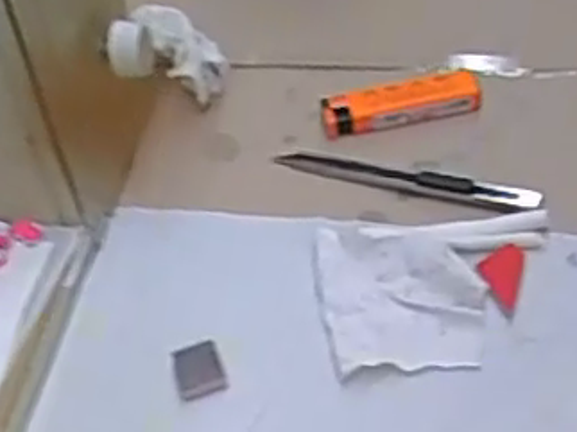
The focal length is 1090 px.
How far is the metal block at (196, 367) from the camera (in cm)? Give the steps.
Endpoints: (188, 345), (206, 396)
Real size ≈ 2.2 cm
Size in the image = √((206 − 188)² + (396 − 345)²) = 54 px
Distance = focal length × real size / size in the image = 1090 × 2.2 / 54 = 44.4 cm
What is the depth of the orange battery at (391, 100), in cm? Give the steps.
Endpoints: (320, 119), (480, 86)
Real size ≈ 8.2 cm
Size in the image = √((480 − 320)² + (119 − 86)²) = 163 px
Distance = focal length × real size / size in the image = 1090 × 8.2 / 163 = 54.8 cm
